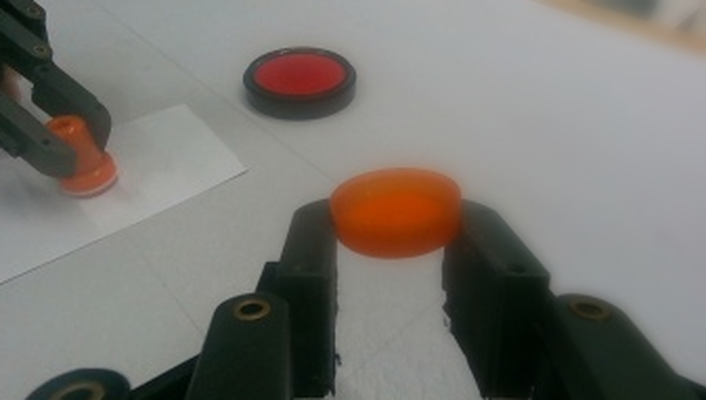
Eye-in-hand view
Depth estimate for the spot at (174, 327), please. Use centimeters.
16.3
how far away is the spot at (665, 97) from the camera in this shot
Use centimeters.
29.2
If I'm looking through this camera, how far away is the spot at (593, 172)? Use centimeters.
23.3
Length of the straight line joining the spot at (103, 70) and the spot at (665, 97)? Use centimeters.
36.7
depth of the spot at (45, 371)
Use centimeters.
15.0
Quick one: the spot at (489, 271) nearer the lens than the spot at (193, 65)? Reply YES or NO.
YES
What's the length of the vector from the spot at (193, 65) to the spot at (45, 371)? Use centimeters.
22.0
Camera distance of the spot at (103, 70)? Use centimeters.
30.4
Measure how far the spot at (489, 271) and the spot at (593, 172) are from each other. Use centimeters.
18.9
